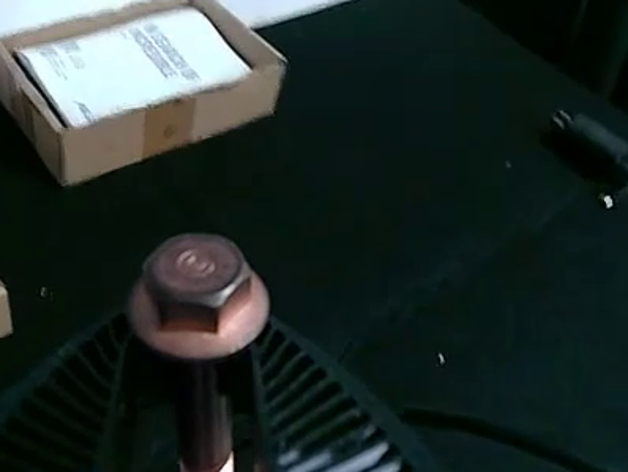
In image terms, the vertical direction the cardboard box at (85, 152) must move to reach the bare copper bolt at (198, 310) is down.
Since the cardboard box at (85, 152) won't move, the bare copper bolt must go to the left in the image to meet it.
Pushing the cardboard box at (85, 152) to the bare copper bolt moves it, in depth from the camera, closer
